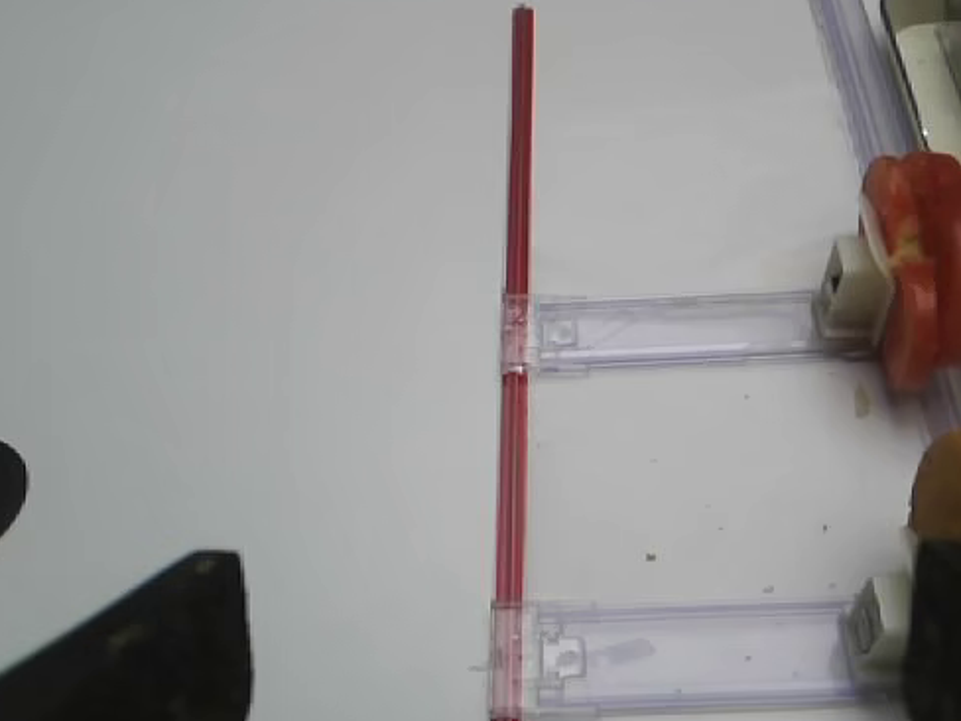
Work out how far the tomato slices @ (930, 266) is from the camera's viewpoint. (in millimeters) Digits only.

343

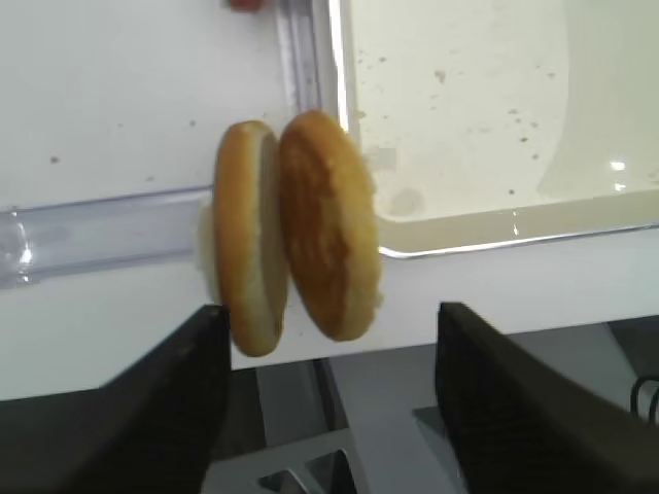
Work out how far the tray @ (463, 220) is from the camera's viewpoint. (in millimeters) Digits only.

249

